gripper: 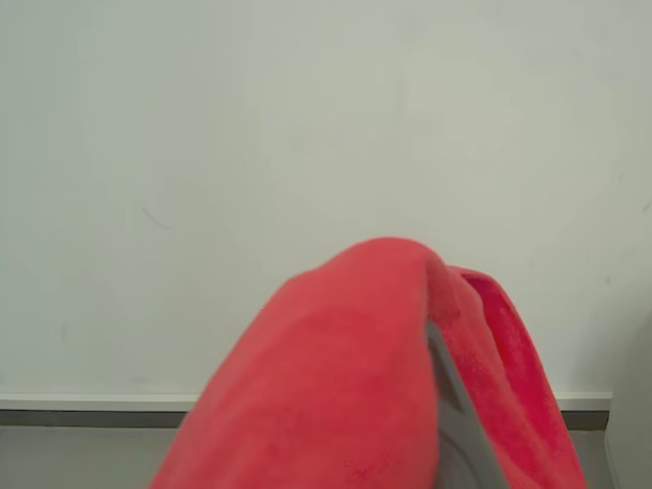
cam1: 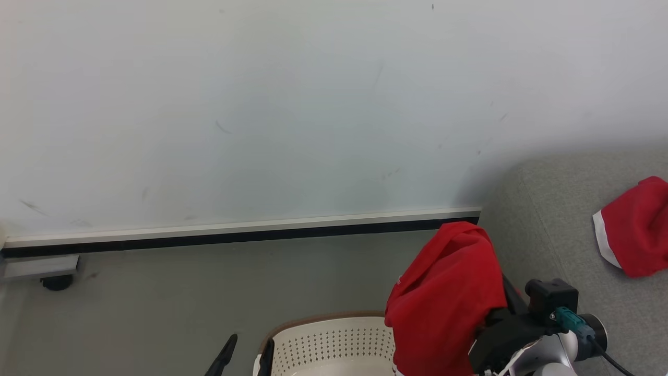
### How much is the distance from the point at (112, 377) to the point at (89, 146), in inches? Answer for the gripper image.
14.4 inches.

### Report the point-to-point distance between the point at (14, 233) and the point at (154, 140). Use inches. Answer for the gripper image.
10.4 inches.

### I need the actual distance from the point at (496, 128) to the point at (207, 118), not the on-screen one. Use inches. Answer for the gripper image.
12.7 inches.

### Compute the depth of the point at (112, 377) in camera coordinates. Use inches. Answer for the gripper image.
33.1 inches.

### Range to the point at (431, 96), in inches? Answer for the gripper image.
22.0 inches.

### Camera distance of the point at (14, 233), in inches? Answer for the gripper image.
30.0 inches.

